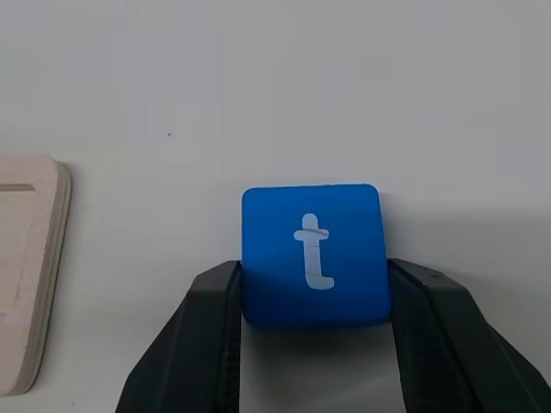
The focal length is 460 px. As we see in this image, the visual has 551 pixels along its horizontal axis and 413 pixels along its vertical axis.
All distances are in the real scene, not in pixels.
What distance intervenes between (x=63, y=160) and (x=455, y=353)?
0.391 feet

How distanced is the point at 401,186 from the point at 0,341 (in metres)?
0.11

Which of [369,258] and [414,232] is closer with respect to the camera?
[369,258]

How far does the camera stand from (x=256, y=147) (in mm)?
135

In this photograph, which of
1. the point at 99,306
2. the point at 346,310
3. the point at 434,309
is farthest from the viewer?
the point at 99,306

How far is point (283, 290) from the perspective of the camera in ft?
0.31

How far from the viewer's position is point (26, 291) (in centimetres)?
11.5

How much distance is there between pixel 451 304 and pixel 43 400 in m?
0.10

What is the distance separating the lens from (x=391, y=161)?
0.427 ft

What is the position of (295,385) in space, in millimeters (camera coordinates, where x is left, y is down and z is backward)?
(-5, 42, -105)

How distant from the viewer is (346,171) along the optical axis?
5.12 inches

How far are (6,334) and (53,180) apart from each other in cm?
4.4

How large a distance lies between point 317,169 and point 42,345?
8.7 cm

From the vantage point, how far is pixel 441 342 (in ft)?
0.22

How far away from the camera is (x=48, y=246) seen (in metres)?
0.12

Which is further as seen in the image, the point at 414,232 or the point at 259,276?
the point at 414,232

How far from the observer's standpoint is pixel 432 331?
0.07 meters

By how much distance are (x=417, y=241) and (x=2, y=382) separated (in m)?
0.11

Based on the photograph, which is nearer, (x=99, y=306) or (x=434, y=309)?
(x=434, y=309)

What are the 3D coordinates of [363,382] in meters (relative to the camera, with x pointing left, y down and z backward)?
(-0.021, 0.041, -0.105)

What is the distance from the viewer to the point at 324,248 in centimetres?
9.8

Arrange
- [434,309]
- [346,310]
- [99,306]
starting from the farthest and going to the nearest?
[99,306] > [346,310] > [434,309]

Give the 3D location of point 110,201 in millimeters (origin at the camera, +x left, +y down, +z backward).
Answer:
(47, -1, -129)
